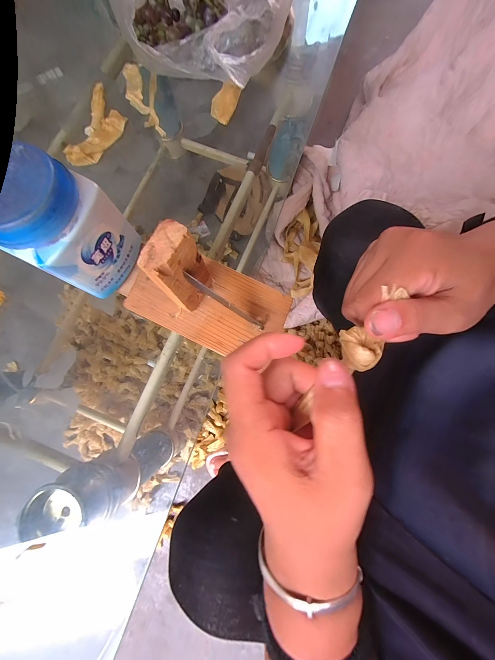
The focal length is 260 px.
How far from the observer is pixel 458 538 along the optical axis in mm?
138

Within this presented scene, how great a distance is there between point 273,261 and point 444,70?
68.5 cm

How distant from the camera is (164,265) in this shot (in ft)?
0.606

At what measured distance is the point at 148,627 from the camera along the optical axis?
0.614 meters

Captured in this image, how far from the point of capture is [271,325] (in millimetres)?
270

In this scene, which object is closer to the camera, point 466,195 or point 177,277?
point 177,277

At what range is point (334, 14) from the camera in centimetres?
45.2

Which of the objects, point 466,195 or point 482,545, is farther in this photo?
point 466,195

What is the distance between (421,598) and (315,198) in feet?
2.457

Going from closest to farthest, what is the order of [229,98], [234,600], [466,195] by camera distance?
[234,600] < [229,98] < [466,195]

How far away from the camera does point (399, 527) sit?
16.0 cm

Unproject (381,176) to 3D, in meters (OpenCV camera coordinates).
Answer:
(0.353, -0.405, 0.687)

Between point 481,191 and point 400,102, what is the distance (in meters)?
0.310

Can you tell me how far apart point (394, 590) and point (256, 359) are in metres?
0.157

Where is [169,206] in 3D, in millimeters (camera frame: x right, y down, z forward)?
(-252, -398, 839)

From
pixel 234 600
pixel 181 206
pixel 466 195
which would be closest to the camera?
pixel 234 600

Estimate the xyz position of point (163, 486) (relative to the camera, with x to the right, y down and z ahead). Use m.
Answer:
(-0.215, 0.403, 0.669)

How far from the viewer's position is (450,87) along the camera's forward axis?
0.677 metres

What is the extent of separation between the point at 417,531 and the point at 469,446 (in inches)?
2.34

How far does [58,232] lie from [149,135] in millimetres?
242

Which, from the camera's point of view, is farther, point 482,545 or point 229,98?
point 229,98

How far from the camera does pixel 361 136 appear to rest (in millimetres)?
698

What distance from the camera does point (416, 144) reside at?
0.712m
